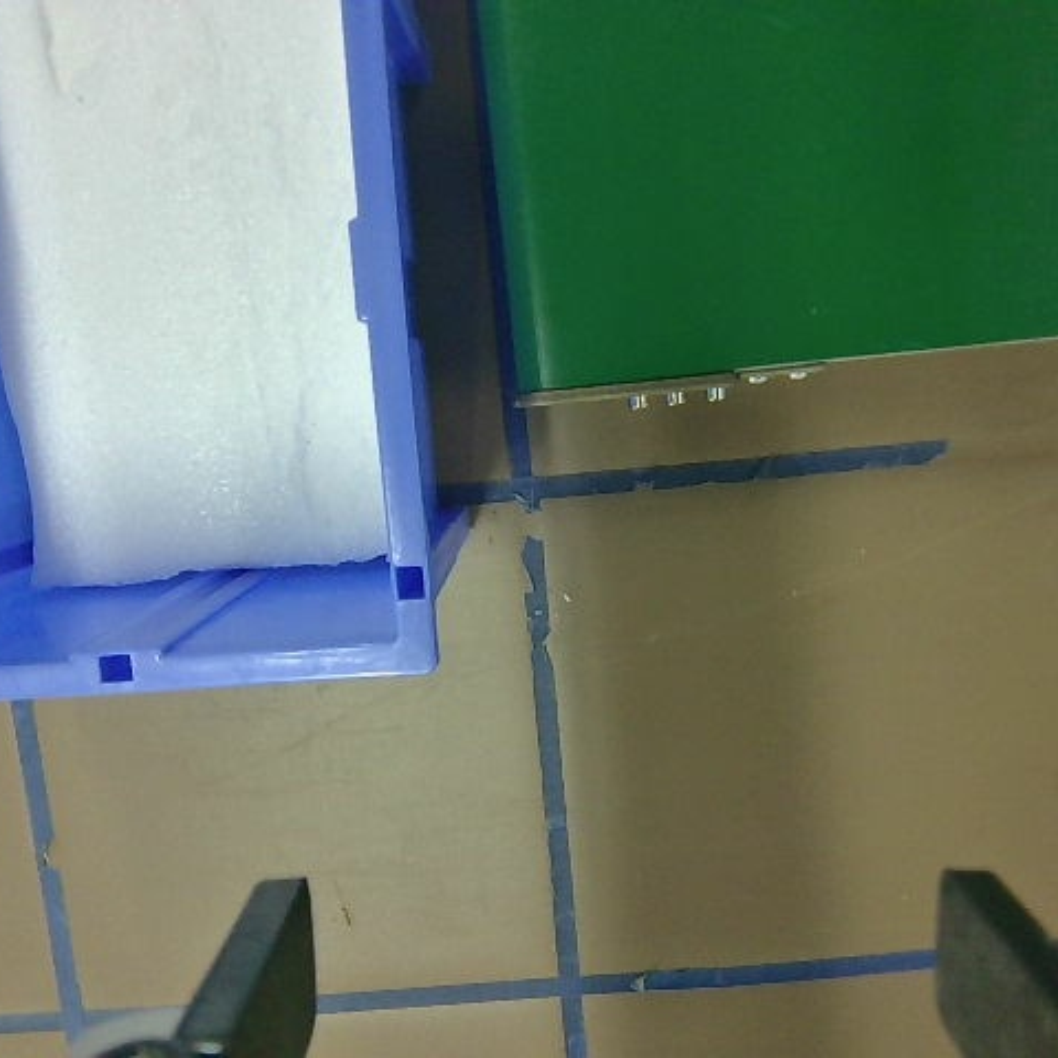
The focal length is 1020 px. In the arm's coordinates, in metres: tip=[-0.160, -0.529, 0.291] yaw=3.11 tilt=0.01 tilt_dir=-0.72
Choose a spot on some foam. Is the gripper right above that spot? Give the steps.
Foam: at (162, 142)
Going straight down, the gripper lands at: (576, 591)
Error right in the picture ≈ -0.159 m
Error up in the picture ≈ 0.187 m
Picture right, in the arm's axes = (cos(yaw), sin(yaw)) = (cos(3.11), sin(3.11)) = (-1.000, 0.032)
Picture up, in the arm's axes = (-sin(yaw), cos(yaw)) = (-0.032, -1.000)
Move = error right * picture right + error up * picture up = -0.159 * (-1.000, 0.032) + 0.187 * (-0.032, -1.000) = (0.153, -0.192) m
Target = tip + move = (-0.160, -0.529) + (0.153, -0.192) = (-0.007, -0.721) m
Distance to move = sqrt(0.153^2 + (-0.192)^2) = 0.246 m
Lined up (within 0.02 m)? 0.246 >= 0.02, so no
